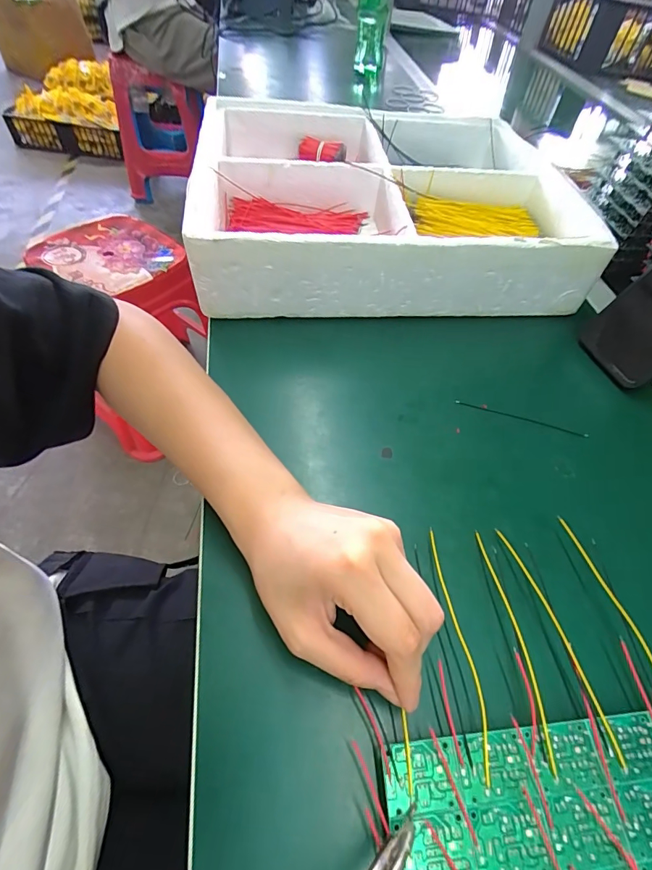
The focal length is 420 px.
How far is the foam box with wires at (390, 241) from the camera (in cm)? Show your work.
Edge pixels: (181, 235), (615, 238)
Actual size ≈ 48.5 cm
Apparent size = sqrt((615 - 181)^2 + (238 - 235)^2) = 434 px
Distance from the camera = focal length * actual size / apparent size = 420 * 48.5 / 434 = 46.9 cm
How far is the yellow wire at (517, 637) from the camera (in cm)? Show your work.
Edge pixels: (478, 531), (556, 778)
Actual size ≈ 14.7 cm
Apparent size = sqrt((556 - 478)^2 + (778 - 531)^2) = 259 px
Distance from the camera = focal length * actual size / apparent size = 420 * 14.7 / 259 = 23.8 cm
